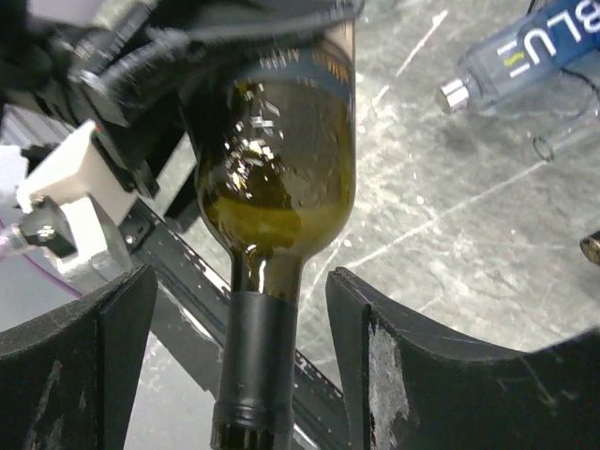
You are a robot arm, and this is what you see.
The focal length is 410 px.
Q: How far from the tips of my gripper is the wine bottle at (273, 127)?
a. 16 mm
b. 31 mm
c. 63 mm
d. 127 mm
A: c. 63 mm
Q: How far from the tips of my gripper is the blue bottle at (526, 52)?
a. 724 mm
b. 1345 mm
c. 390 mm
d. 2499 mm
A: c. 390 mm
